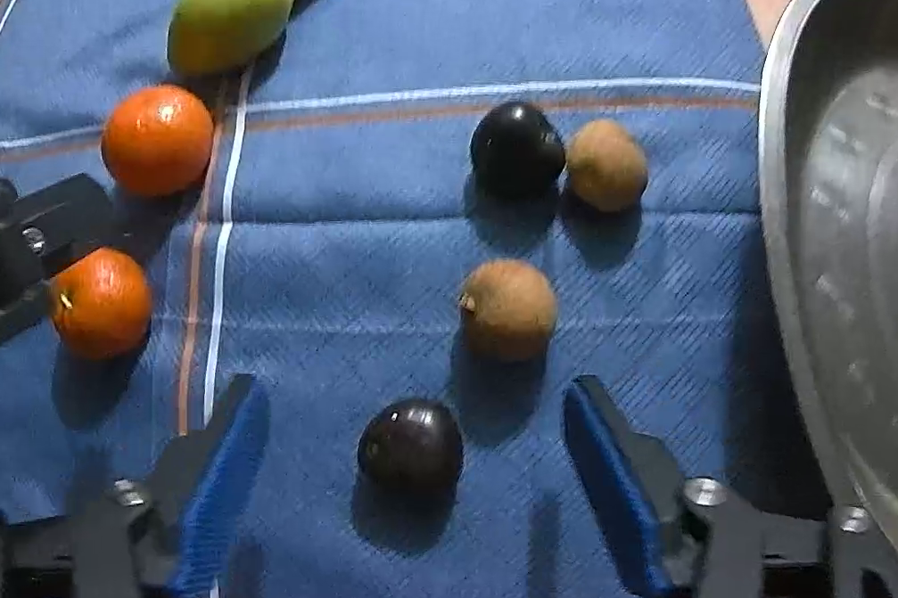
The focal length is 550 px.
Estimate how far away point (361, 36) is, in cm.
18.5
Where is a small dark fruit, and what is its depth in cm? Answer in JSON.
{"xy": [514, 148], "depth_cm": 14.4}
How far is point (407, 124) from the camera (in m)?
0.171
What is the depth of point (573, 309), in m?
0.145
